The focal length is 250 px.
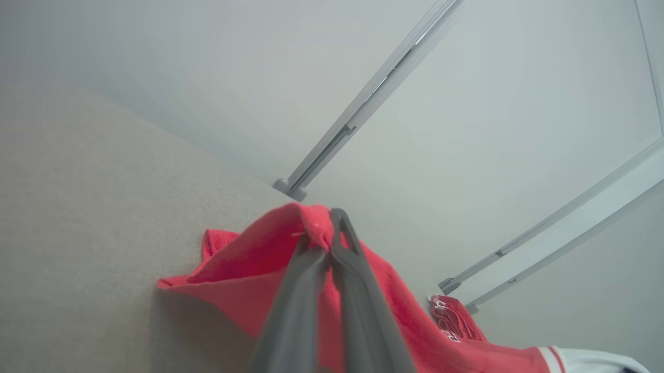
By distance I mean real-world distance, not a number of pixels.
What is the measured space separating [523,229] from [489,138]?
58.6 cm

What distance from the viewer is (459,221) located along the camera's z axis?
42.17 inches

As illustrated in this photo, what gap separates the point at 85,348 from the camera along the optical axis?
0.522ft

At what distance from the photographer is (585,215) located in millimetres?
1062

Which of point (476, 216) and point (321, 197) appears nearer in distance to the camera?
point (321, 197)

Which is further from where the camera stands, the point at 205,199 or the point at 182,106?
the point at 182,106

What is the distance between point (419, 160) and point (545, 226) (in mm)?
755

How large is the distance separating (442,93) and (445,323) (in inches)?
23.72

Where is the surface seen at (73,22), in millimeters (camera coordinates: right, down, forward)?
(-532, -359, 478)

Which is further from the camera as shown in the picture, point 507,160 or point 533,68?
point 507,160

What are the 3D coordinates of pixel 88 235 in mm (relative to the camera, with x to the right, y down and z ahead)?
(-207, 32, 206)

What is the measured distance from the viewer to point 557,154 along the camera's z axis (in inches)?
36.40

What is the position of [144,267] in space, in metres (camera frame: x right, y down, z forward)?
(-0.167, 0.061, 0.219)

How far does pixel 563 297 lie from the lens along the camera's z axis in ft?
3.70

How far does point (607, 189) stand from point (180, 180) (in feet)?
4.64

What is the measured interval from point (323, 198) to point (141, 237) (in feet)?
2.19

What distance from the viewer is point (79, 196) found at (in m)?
0.22

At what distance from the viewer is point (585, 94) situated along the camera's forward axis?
0.79 metres

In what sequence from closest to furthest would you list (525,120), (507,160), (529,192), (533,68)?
(533,68) < (525,120) < (507,160) < (529,192)

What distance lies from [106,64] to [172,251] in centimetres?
56.7

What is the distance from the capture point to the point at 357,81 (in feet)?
2.18

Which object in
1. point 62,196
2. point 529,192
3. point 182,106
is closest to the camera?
point 62,196

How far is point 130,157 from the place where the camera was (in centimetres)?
29.7
